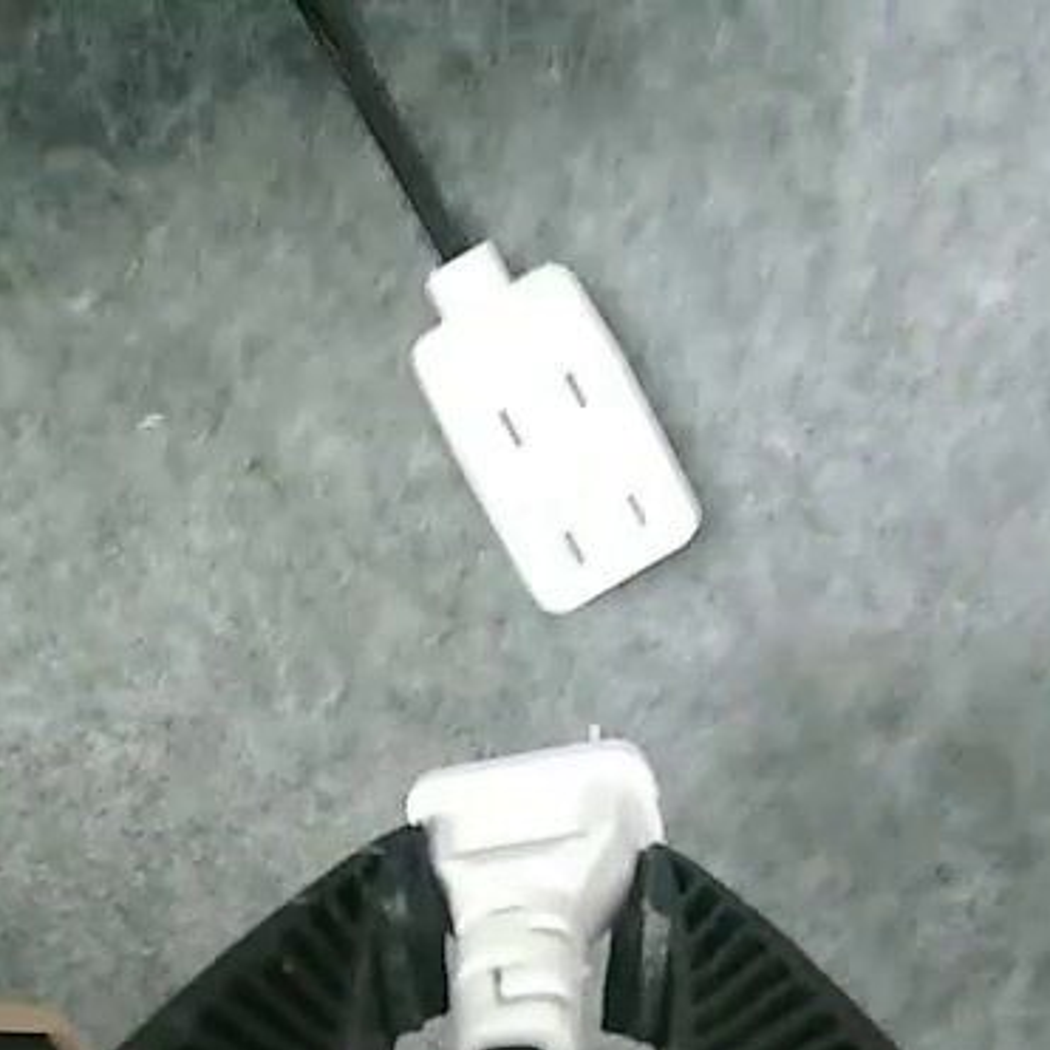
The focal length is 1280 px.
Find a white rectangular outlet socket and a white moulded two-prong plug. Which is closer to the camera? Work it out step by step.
White rectangular outlet socket: at (553, 442), depth ≈ 21.7 cm
White moulded two-prong plug: at (530, 839), depth ≈ 13.1 cm
Comparison: 13.1 < 21.7
Closer to the camera: white moulded two-prong plug
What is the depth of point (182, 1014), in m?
0.100
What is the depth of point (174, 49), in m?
0.206
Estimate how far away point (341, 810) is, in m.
0.244
